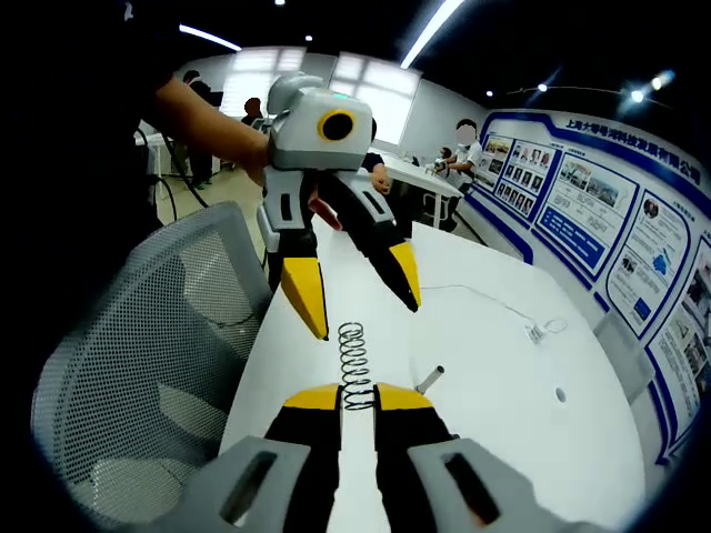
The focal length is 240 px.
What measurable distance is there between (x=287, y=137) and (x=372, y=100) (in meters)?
4.719

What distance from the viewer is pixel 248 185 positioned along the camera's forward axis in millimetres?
2834

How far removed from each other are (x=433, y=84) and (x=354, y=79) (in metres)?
1.532

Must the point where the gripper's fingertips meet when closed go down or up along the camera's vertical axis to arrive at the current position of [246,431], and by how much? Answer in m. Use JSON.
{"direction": "down", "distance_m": 0.103}

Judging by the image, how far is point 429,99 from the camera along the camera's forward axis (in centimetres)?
345.1

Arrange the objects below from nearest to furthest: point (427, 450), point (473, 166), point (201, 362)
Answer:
point (427, 450) < point (201, 362) < point (473, 166)

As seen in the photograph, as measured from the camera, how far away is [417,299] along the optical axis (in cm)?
15.5

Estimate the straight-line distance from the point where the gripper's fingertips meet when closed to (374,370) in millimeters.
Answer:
188

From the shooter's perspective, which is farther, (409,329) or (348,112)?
(409,329)

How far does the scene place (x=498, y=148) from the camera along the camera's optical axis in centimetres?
308.8

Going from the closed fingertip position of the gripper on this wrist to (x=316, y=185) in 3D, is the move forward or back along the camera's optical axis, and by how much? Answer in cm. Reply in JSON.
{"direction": "forward", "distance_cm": 6.2}

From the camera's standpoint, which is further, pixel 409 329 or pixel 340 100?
pixel 409 329

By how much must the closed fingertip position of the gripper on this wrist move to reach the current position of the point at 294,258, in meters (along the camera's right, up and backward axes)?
(-0.041, 0.072, -0.007)

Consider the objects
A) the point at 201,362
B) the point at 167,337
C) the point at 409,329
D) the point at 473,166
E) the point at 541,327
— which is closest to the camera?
the point at 167,337

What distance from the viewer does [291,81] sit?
12.3 centimetres

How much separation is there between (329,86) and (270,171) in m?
4.836

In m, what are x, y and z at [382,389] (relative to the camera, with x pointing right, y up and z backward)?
(0.011, -0.055, -0.103)

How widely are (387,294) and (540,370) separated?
38.9cm

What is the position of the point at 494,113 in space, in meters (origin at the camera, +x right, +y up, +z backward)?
(2.602, 3.095, -3.130)

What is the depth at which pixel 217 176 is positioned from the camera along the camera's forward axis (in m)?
2.942

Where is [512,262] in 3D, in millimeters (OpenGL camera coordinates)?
(654, 53, -845)

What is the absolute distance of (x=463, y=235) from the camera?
11.579 feet

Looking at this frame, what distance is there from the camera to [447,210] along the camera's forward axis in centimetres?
238.5

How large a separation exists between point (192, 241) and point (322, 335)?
0.211 meters

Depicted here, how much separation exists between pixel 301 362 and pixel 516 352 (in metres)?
0.427

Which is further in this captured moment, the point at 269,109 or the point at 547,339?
the point at 547,339

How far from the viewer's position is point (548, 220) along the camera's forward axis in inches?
79.49
